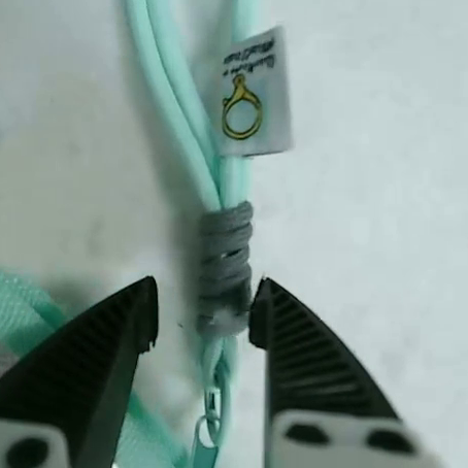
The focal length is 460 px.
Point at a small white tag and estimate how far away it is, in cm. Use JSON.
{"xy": [253, 114], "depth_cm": 13.3}
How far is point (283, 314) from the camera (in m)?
0.115
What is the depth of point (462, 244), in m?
0.172
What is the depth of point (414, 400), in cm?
17.5
